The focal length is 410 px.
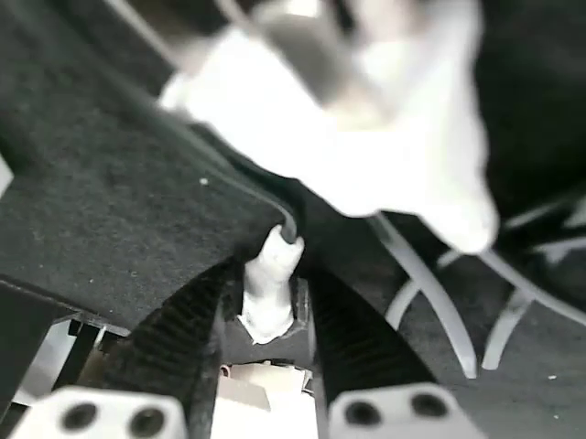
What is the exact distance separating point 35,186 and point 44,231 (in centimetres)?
3.0

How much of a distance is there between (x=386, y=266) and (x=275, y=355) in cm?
12.3

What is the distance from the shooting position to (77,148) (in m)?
0.087

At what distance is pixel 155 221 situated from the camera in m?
0.109

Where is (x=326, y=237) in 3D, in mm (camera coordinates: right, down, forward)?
(9, 5, 98)

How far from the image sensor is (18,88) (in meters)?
0.074

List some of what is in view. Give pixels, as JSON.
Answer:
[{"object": "blurred white socket block", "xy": [358, 138]}, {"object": "small white plug", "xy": [265, 296]}]

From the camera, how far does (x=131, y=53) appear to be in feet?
0.205

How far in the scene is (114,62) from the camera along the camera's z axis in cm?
6.5

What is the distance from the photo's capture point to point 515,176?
6.7 cm

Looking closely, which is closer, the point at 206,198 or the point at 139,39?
the point at 139,39

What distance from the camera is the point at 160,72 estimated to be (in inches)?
2.55

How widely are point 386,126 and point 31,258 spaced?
0.148 meters

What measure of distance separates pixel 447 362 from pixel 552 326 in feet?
0.164

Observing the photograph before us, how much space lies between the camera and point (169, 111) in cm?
7.1

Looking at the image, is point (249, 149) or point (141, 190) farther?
point (141, 190)

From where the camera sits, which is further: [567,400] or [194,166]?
[567,400]

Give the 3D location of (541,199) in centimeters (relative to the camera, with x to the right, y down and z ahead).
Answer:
(4.3, -0.2, 7.0)
